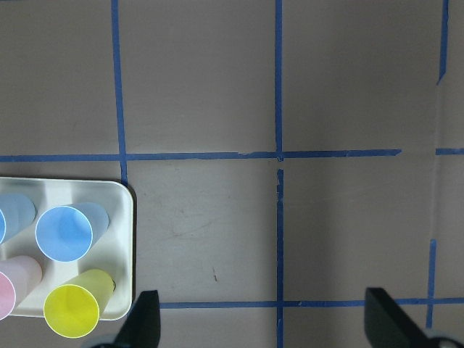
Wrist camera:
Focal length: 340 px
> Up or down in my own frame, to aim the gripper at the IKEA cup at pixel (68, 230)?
down
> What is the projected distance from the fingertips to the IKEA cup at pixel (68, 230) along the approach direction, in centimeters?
33.6 cm
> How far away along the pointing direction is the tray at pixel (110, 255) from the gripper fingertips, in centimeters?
36.0 cm
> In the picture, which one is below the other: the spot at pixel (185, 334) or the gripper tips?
the spot at pixel (185, 334)
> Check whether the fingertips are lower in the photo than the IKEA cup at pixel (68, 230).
yes
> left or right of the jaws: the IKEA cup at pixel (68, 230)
left
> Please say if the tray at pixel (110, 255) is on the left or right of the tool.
left
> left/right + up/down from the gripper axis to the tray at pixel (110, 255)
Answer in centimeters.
left: 21.1 cm; down: 11.1 cm
